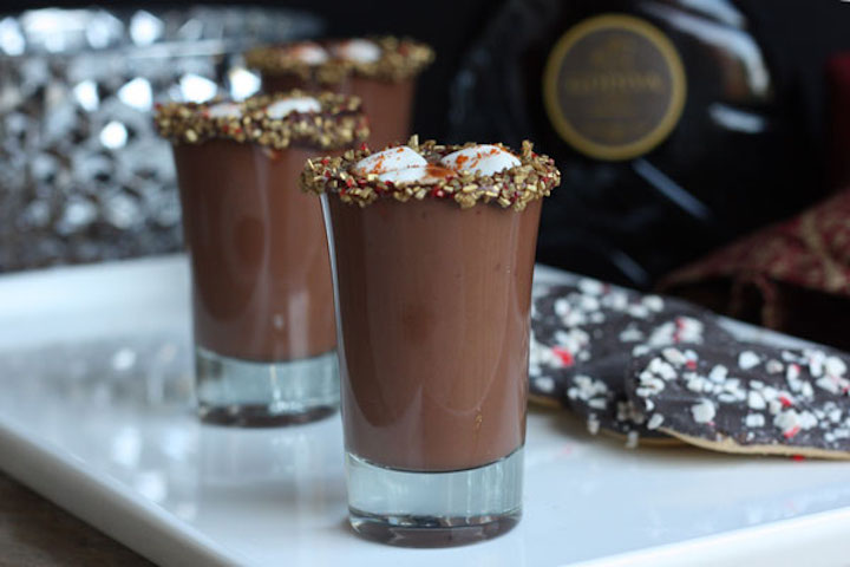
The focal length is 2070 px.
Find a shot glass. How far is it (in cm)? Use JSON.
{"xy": [432, 332], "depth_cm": 38.3}
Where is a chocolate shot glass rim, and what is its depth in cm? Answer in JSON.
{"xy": [448, 187], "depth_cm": 37.3}
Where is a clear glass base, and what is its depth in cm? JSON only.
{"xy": [433, 502], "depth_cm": 39.0}
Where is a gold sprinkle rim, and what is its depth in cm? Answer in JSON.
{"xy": [267, 128], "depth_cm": 44.7}
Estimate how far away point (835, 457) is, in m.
0.430
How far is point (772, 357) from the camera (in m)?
0.454
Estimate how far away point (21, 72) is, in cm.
63.0
